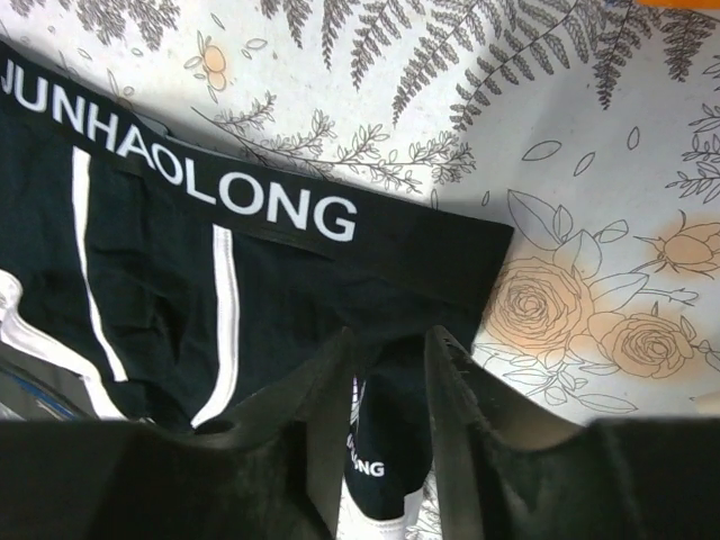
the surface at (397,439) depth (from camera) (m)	0.201
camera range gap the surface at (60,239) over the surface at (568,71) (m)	0.146
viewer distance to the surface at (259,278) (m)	0.223
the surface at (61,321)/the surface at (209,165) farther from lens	surface at (61,321)
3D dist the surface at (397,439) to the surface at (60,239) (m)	0.219
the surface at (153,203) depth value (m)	0.235
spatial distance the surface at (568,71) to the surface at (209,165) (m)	0.138
